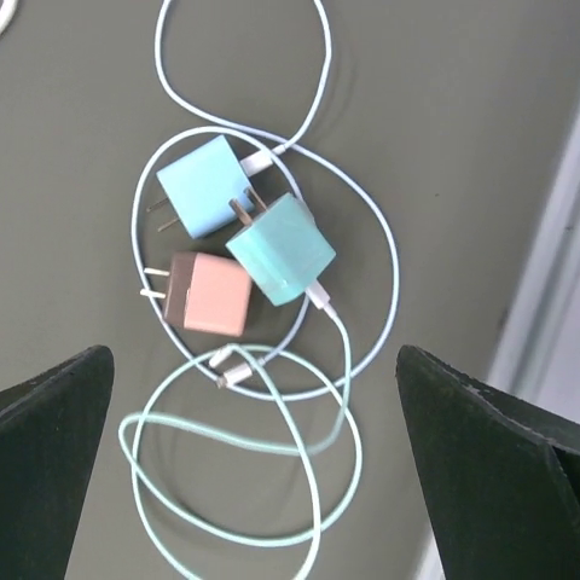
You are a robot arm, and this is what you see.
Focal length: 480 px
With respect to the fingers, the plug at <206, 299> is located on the left.
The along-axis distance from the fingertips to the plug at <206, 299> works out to 3.2 inches.
